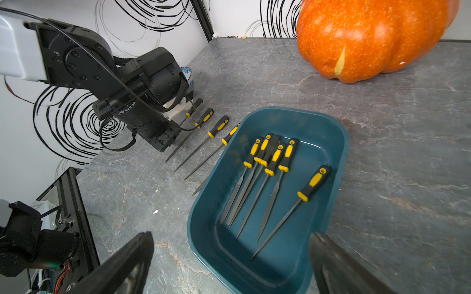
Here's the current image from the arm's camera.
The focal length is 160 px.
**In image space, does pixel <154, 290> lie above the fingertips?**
No

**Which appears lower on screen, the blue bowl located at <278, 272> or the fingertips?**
The blue bowl located at <278, 272>

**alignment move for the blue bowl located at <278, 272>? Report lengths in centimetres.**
right: 6.3; down: 14.9

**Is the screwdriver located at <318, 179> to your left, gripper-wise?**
No

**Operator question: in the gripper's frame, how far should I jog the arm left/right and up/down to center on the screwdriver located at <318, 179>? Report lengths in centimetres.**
right: 12.8; down: 6.2

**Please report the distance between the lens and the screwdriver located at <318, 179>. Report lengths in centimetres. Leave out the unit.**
24.5

